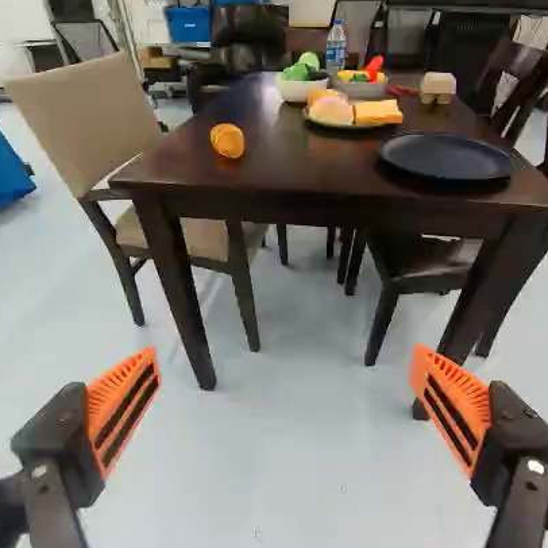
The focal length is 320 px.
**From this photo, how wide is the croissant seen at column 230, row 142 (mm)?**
70

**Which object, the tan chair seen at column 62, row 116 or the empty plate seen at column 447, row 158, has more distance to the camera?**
tan chair

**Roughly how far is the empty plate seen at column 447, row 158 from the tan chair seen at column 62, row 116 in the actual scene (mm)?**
898

